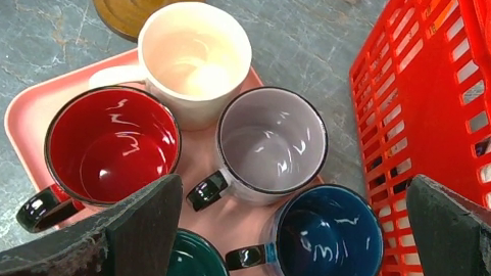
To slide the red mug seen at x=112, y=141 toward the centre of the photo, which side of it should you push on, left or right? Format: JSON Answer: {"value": "left"}
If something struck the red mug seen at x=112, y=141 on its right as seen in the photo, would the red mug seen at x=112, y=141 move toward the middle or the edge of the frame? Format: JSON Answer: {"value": "the edge"}
